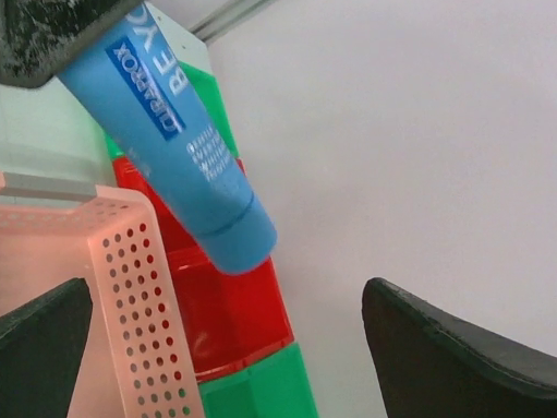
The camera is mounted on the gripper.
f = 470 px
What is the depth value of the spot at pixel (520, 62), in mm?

About 616 mm.

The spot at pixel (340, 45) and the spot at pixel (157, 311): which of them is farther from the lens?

The spot at pixel (340, 45).

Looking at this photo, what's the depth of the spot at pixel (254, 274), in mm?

About 594 mm.

